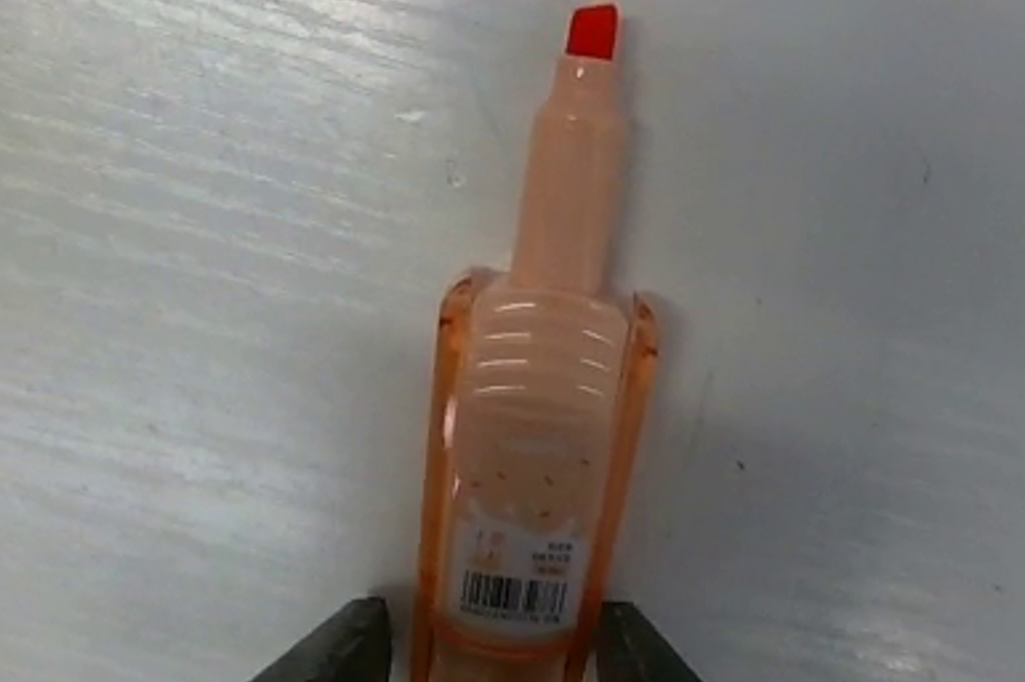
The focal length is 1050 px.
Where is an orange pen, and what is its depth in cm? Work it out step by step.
Pixel: (544, 360)
Opposite edges: (432, 416), (636, 435)
Size in pixels = √((636 - 432)² + (435 - 416)²) = 205 px
True size ≈ 2.6 cm
Distance = focal length × true size / size in pixels = 1050 × 2.6 / 205 = 13.3 cm
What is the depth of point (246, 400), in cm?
13.7
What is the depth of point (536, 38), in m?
0.121
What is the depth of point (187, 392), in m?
0.137
